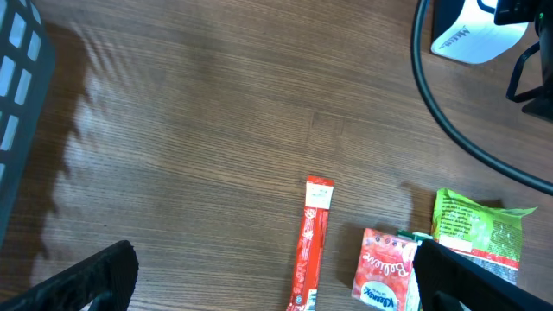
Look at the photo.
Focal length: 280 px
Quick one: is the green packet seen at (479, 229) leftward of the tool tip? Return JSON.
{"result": false}
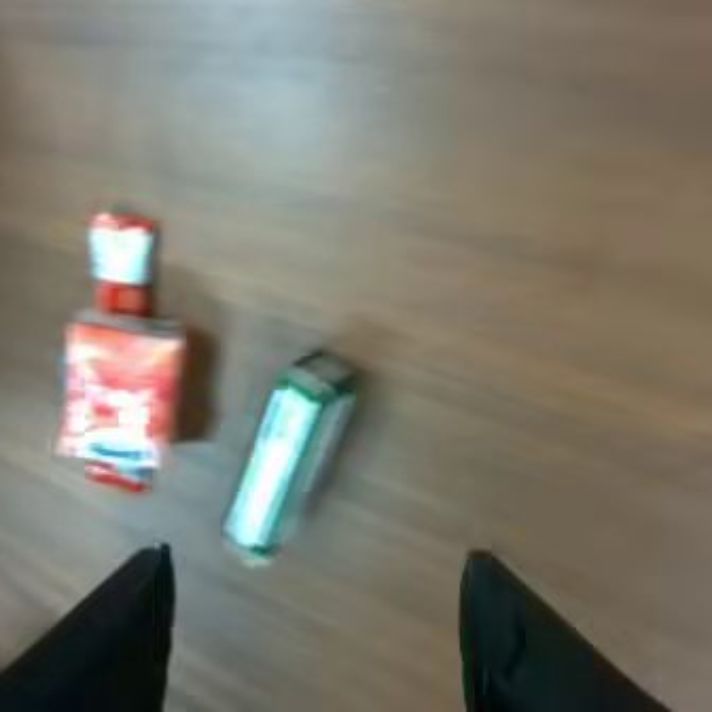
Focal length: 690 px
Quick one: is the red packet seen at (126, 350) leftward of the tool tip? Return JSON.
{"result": true}
